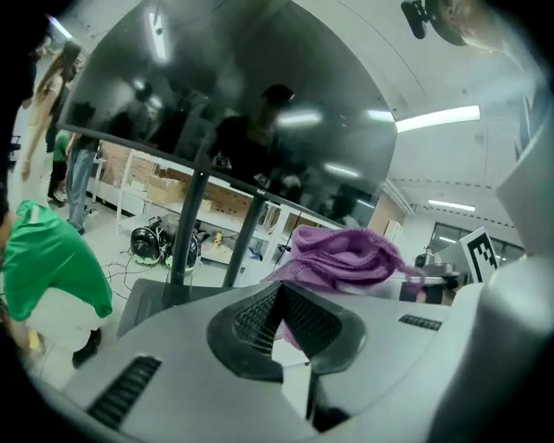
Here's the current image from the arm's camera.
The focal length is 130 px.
need distance the surface at (212, 132) to the surface at (289, 306)
Report lengths in millimeters. -> About 319mm apart.
need distance the surface at (273, 180) to the surface at (273, 125)
Report lengths in millimeters. -> About 133mm apart.
need distance the surface at (222, 175) to the surface at (181, 264)
Report lengths in millimeters. -> About 316mm apart.
What's the depth to the surface at (273, 125)? Report lengths in millimeters. -> That's 273mm.
Does the gap between the lens and the surface at (222, 175) exceed 200mm? -> Yep.
Can you tell how much farther the camera is from the surface at (273, 180) than from the surface at (212, 132)? Report lengths in millimeters. -> Roughly 86mm.
